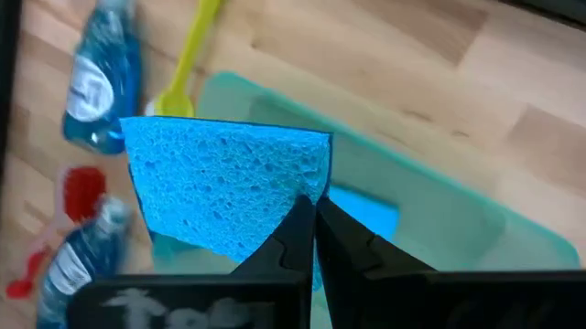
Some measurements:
Operator: Please tell me the depth of the spot at (411, 236) as seen from the camera.
(A) 250 mm
(B) 136 mm
Robot: A
Operator: Please tell me the depth of the spot at (441, 66) as seen from the camera.
(A) 220 mm
(B) 126 mm
(C) 385 mm
Robot: A
Operator: Please tell me the depth of the spot at (226, 207) as seen from the camera.
(A) 270 mm
(B) 151 mm
(C) 48 mm
(D) 85 mm
Robot: B
Operator: Please tell me the depth of the spot at (526, 182) as seen from the camera.
(A) 119 mm
(B) 217 mm
Robot: B
Operator: Please tell me the depth of the spot at (402, 99) as seen from the camera.
(A) 353 mm
(B) 233 mm
Robot: B
